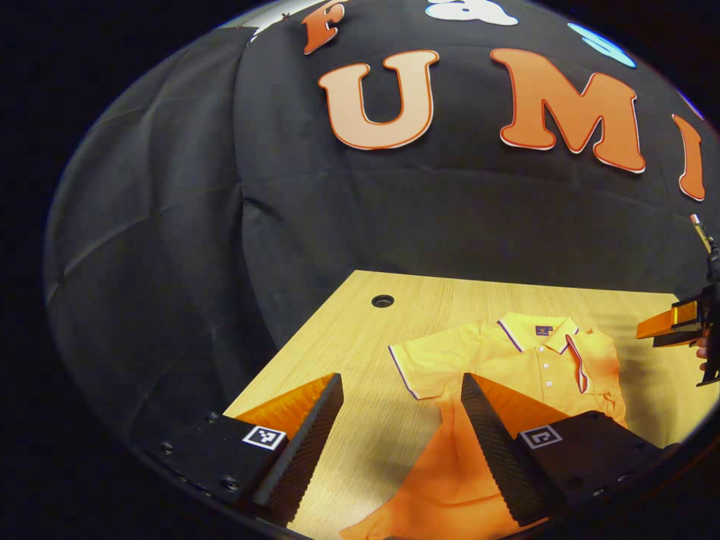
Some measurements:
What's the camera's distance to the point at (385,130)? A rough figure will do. Approx. 48 cm.
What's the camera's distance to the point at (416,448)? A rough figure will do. Approx. 23 cm.
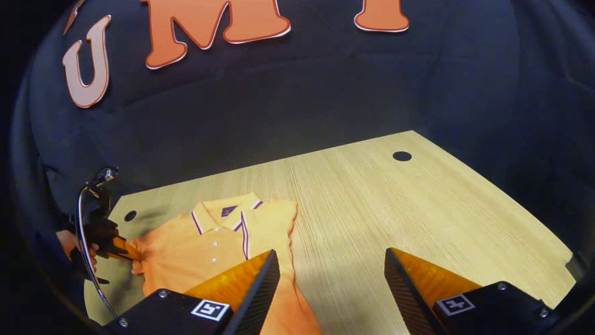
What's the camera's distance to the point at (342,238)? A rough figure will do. Approx. 34 cm.
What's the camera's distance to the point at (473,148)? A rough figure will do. Approx. 54 cm.
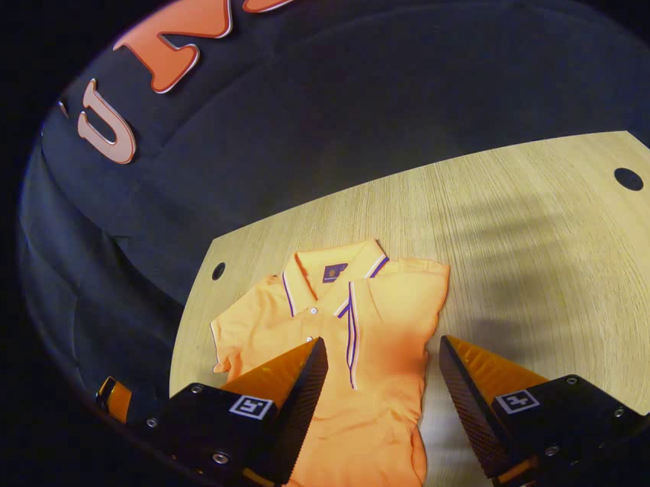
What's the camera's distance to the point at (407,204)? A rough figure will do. Approx. 36 cm.
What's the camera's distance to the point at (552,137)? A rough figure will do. Approx. 25 cm.
